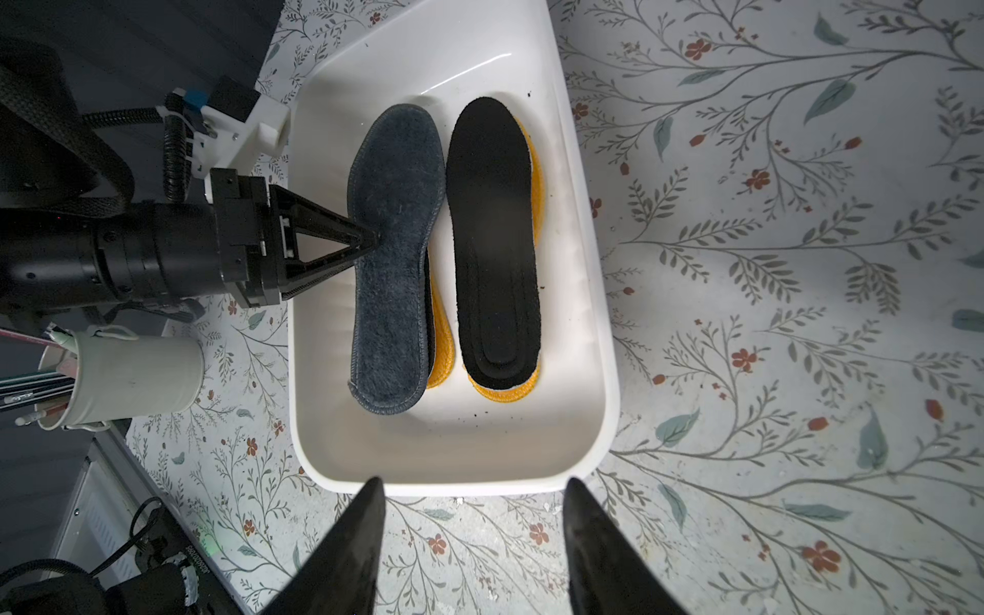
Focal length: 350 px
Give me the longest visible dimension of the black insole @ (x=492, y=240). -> 23.0 cm
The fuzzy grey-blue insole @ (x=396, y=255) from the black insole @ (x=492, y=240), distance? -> 8.6 cm
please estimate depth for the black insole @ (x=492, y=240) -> 27.6 cm
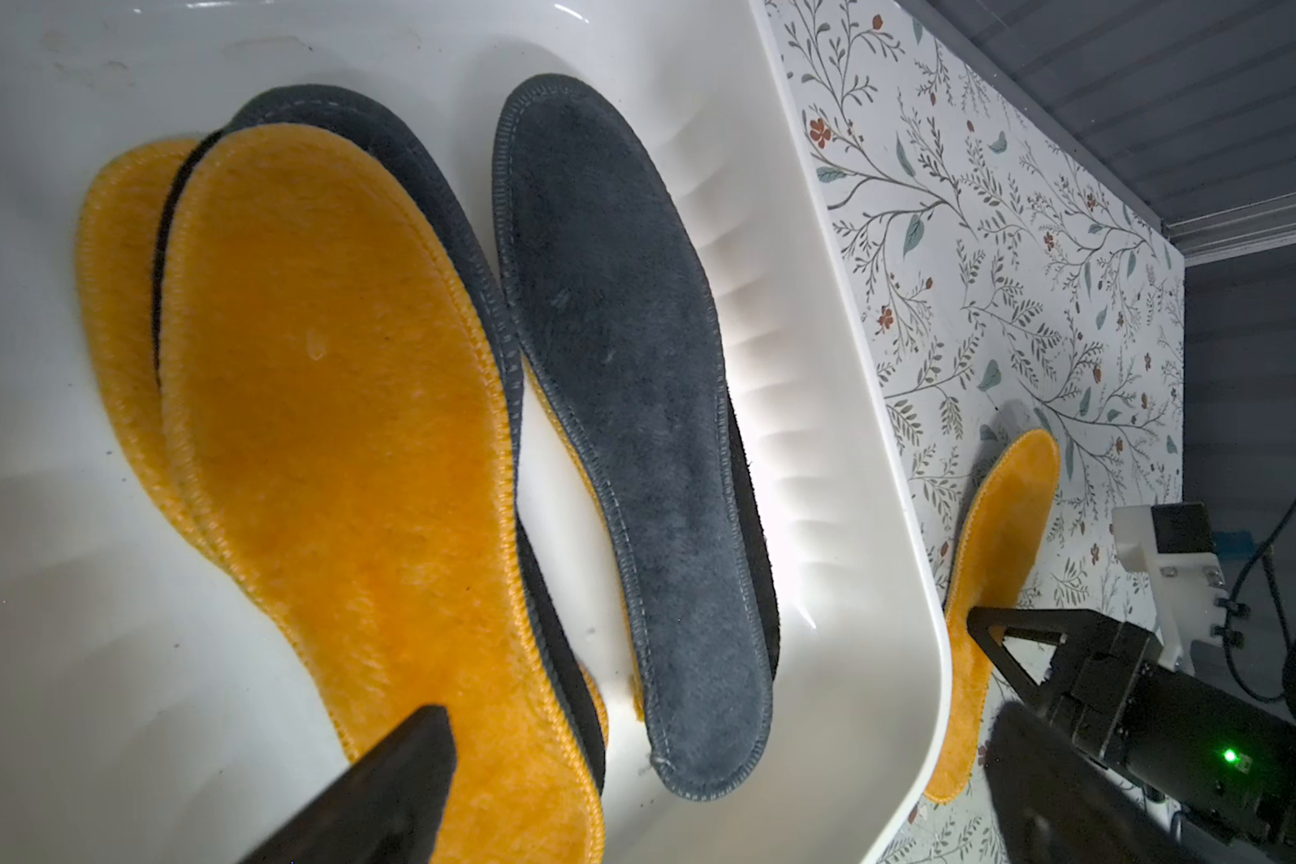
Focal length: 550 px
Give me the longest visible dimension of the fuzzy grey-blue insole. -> 26.0 cm
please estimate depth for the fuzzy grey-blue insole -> 20.0 cm
